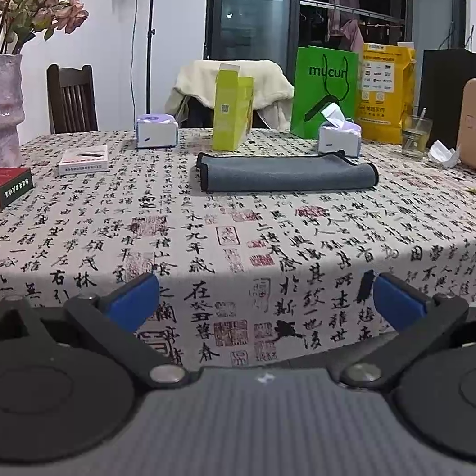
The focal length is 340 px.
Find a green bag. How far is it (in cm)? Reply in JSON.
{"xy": [325, 79], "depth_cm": 92.3}
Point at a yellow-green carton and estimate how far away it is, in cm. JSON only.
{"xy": [232, 101], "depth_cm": 72.1}
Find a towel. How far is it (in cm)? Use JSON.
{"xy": [272, 88], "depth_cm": 171.6}
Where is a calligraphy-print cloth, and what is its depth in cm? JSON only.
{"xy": [260, 275], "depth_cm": 31.7}
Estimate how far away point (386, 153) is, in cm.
85.7
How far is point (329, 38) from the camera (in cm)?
334.0
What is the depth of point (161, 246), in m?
0.343
